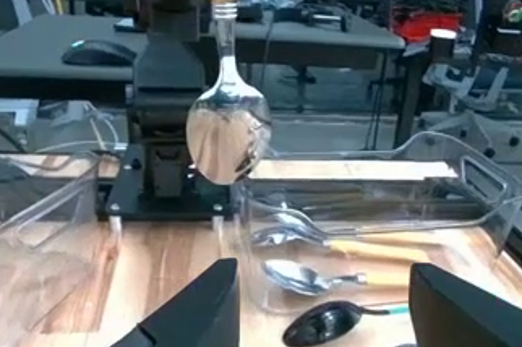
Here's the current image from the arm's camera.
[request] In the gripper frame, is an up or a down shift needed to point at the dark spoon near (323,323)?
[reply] In the gripper frame, pointing straight at the dark spoon near (323,323) requires the gripper to move down.
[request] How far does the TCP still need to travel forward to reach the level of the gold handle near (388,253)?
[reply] About 36.9 cm, forward only.
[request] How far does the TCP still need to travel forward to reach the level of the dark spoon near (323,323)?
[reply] About 25.1 cm, forward only.
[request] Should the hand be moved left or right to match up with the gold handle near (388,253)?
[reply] right
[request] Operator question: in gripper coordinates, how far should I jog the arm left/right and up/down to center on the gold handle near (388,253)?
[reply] It's 8.7 cm to the right and 18.6 cm down.
